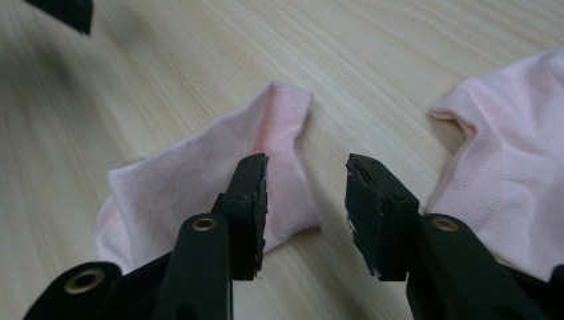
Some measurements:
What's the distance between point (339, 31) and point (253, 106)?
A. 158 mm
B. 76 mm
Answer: B
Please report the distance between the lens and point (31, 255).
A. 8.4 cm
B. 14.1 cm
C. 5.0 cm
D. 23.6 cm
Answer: B
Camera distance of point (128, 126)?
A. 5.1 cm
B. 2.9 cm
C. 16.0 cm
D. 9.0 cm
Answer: C
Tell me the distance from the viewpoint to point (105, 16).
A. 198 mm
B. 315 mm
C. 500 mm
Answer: A
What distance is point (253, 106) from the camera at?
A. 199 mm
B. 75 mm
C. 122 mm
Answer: C
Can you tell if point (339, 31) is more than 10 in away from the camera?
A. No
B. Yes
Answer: A
